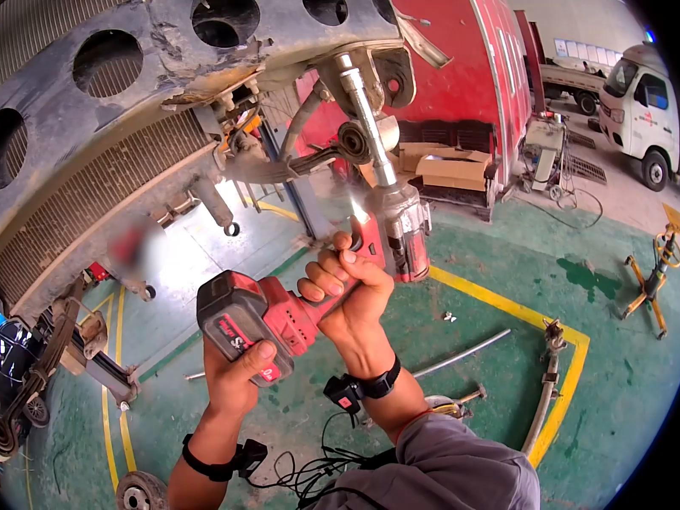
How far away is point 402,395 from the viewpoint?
0.328m

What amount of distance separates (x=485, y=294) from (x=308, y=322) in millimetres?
1911

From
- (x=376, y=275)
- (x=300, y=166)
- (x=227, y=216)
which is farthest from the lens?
(x=227, y=216)

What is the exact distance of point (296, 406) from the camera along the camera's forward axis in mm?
1478

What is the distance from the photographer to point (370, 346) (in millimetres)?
302

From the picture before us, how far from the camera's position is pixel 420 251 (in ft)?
0.971

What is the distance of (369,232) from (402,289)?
189.0 centimetres

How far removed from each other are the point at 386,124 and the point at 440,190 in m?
2.430

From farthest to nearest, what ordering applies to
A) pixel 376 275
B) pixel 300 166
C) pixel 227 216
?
pixel 227 216 → pixel 300 166 → pixel 376 275

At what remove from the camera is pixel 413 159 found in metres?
2.792

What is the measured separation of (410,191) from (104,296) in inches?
211.59

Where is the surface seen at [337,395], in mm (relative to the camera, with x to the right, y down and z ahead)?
(2, 181, 304)

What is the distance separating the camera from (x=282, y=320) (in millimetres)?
241

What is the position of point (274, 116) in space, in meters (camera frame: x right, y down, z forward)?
(-0.288, -0.641, 1.058)

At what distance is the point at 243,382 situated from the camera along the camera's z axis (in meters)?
0.215

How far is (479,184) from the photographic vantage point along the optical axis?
2.131m

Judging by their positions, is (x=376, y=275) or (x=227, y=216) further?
(x=227, y=216)

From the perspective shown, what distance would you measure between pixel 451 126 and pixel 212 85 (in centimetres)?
293.5

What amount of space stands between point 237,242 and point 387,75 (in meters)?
3.523

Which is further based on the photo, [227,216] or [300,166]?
[227,216]

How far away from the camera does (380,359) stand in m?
0.316

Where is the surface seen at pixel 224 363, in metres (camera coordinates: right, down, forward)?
(-0.111, 0.110, 0.225)
